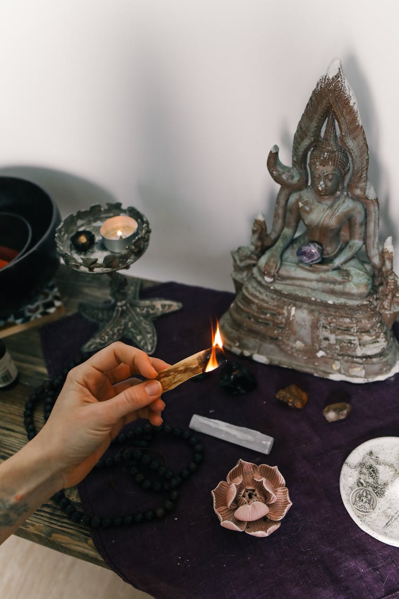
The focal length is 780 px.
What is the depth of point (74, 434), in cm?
70.8
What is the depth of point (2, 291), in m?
0.889
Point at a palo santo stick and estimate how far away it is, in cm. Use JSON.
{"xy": [187, 368], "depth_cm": 67.1}
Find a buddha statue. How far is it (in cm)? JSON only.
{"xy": [322, 229], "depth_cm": 84.0}
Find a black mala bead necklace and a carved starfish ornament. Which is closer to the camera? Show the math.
Black mala bead necklace: pixel (124, 458), depth ≈ 83.4 cm
Carved starfish ornament: pixel (125, 316), depth ≈ 96.6 cm
Comparison: 83.4 < 96.6
Answer: black mala bead necklace
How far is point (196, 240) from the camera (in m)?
1.001
